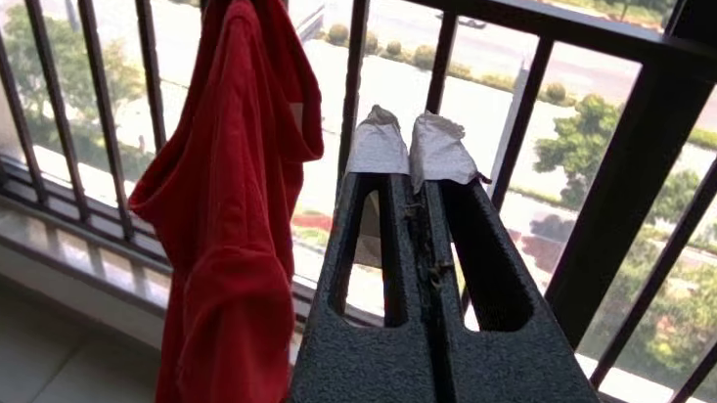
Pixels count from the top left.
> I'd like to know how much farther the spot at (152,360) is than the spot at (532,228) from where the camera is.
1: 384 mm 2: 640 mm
2: 640 mm
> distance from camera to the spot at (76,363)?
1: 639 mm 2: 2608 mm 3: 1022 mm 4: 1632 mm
4: 1632 mm
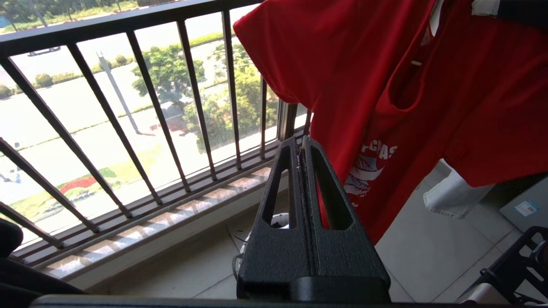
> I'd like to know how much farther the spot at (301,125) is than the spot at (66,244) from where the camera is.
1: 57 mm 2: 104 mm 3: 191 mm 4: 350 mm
4: 350 mm
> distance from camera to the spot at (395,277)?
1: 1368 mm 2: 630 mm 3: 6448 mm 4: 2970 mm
1: 1368 mm
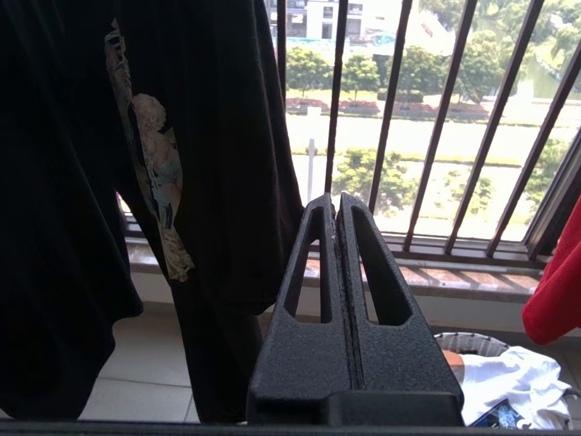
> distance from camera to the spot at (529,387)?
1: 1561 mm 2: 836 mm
2: 836 mm
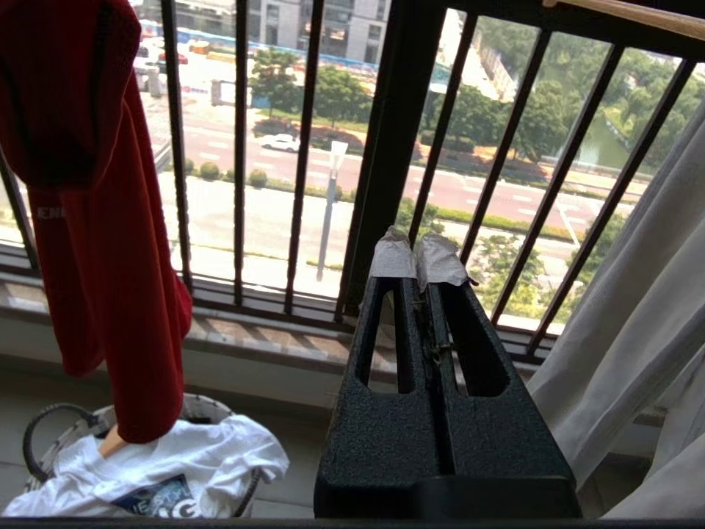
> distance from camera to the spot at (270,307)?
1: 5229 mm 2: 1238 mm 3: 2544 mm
2: 1238 mm
